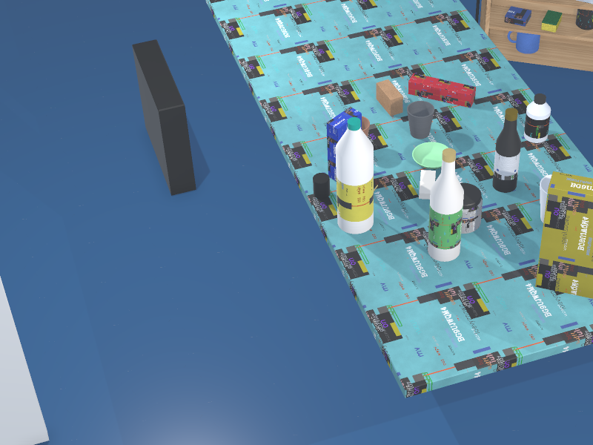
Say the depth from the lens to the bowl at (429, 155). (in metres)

3.09 meters.

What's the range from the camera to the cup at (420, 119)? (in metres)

3.09 meters.

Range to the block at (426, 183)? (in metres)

2.99 meters.

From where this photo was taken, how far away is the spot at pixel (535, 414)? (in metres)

3.47 meters.

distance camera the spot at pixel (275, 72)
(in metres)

3.39 meters.

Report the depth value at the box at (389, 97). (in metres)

3.19 meters.

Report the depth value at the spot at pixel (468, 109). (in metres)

3.23 meters.

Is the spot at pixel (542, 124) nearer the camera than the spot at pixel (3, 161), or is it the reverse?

The spot at pixel (542, 124).

